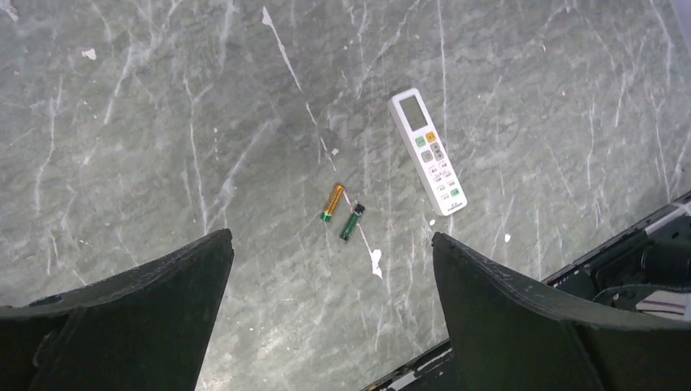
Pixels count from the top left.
- Scanning this image left to right, as in English, would you reach the white fleck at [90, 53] after or before the centre?
= before
- Judged from the camera's view, is the sentence 'the white fleck is not on the gripper's right' true or false?
= true
